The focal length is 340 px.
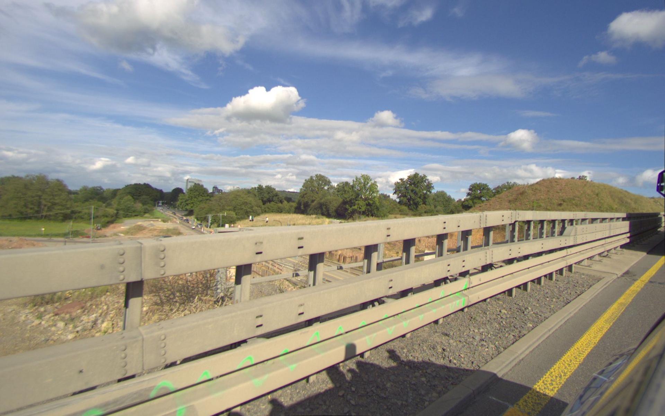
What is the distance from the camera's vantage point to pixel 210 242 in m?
74.1

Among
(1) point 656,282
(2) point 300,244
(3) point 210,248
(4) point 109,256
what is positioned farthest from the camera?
(2) point 300,244

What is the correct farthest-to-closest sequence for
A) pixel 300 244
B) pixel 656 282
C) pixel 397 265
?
pixel 300 244 > pixel 397 265 > pixel 656 282

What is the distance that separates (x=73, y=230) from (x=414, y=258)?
6638 cm

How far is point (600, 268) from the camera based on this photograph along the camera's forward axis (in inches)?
309

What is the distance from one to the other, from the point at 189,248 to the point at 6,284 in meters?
54.3

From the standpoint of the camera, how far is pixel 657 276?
751 cm

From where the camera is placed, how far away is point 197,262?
50.5m

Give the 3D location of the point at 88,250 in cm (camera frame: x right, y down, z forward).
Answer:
(-3401, 639, 4882)

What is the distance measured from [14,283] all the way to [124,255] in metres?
47.9

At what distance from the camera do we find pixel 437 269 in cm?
4238

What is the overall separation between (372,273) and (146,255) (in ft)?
113

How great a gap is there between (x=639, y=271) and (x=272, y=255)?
1859 inches

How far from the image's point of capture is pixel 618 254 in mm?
10348

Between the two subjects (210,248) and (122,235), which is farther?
(122,235)

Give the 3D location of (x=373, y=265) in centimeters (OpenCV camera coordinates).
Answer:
(620, 803, 4665)

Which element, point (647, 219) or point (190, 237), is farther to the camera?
point (190, 237)

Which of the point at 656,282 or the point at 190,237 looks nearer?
the point at 656,282

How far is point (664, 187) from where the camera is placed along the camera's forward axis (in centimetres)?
1167

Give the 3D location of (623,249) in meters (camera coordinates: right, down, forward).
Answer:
(10.27, 1.50, 11.96)

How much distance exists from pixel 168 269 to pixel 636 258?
49405 millimetres

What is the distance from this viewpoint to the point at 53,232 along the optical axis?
66.3 metres

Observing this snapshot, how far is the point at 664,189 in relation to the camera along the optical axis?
1163 cm
